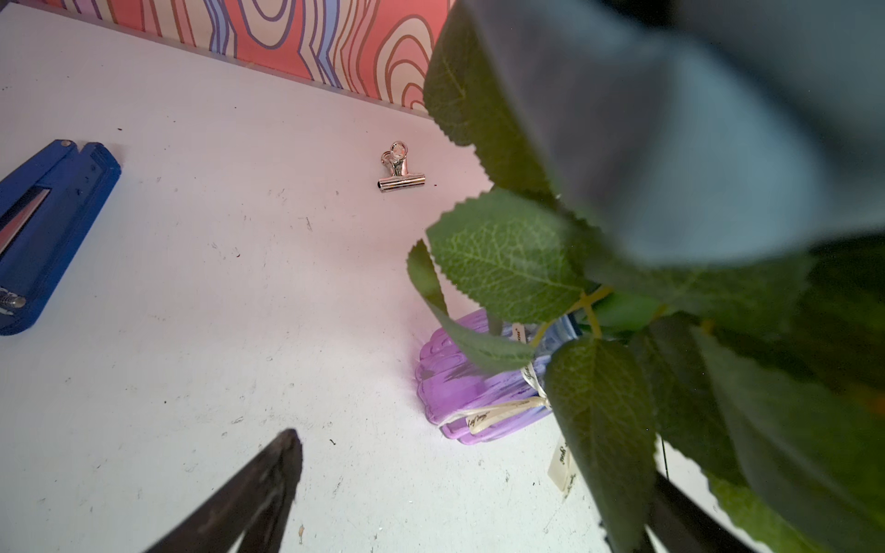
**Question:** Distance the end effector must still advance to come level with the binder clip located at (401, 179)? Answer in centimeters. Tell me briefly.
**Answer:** Approximately 35 cm.

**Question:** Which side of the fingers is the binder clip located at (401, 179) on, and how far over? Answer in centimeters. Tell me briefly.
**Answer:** 5 cm to the left.

